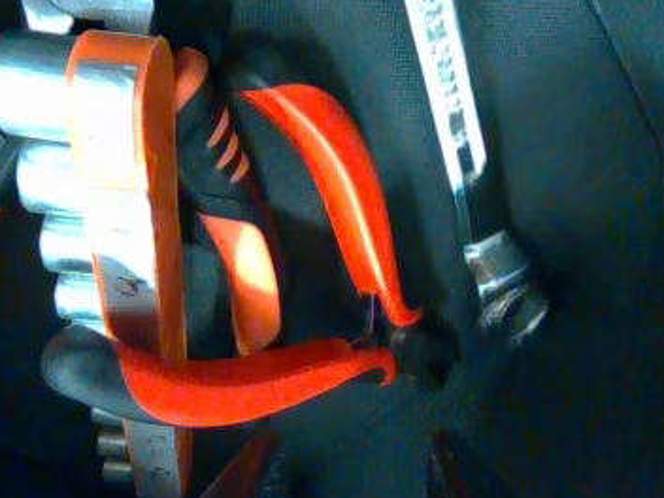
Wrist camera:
Alignment to the orange socket rail seen at <116, 189>, two components please: lateral and vertical. [centimeters] Positive means left and up. [3.7, 3.8]
What forward distance along the gripper's axis separates the fingertips from the silver wrench seen at <453, 114>? [centimeters] 6.8
Tell me if the silver wrench seen at <453, 114> is further right than the fingers. True or false? True
